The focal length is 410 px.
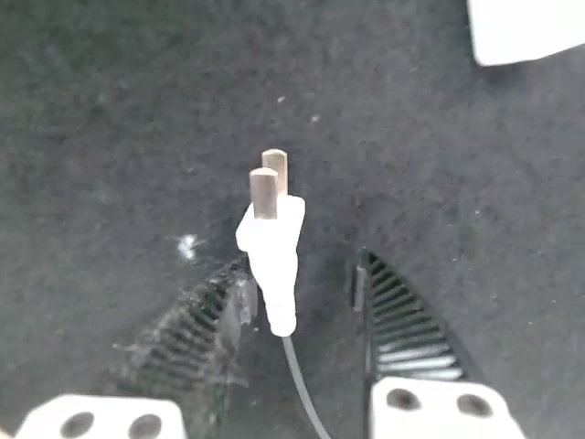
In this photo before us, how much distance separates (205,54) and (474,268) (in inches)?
4.42

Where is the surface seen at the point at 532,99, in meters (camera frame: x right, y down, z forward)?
(0.077, -0.036, 0.131)

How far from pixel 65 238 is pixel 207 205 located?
35mm

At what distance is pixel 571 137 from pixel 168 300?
14.1 cm

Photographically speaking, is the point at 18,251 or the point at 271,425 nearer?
the point at 18,251

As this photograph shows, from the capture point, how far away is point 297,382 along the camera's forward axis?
13.8cm

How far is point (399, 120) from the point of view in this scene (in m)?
0.120

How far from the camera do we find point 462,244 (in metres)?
0.140

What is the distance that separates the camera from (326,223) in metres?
0.123

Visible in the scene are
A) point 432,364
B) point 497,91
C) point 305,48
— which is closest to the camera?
point 432,364

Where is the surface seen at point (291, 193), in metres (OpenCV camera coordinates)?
(0.001, -0.005, 0.117)

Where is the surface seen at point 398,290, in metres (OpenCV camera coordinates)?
(0.028, 0.020, 0.106)

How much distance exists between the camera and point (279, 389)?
0.136m

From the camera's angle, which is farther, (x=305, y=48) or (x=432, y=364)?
(x=305, y=48)

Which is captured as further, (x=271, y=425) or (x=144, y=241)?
(x=271, y=425)

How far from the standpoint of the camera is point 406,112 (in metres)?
0.120

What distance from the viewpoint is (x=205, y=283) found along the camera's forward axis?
0.113 m

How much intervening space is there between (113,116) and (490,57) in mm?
96

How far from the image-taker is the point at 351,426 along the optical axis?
151 millimetres

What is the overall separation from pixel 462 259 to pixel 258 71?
92 millimetres

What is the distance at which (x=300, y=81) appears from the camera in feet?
0.355

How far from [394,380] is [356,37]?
0.273ft

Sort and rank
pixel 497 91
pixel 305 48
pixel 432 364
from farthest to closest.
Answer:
1. pixel 497 91
2. pixel 305 48
3. pixel 432 364
